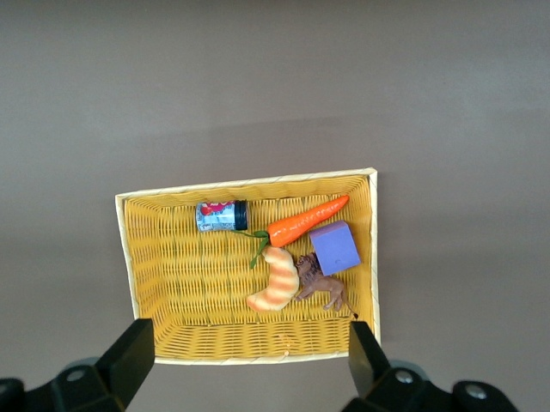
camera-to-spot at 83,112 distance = 54.3 centimeters
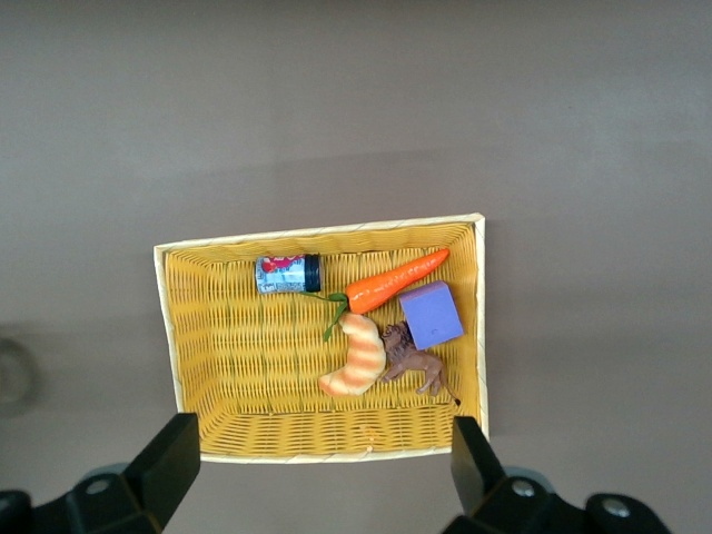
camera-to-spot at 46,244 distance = 57.6 centimeters
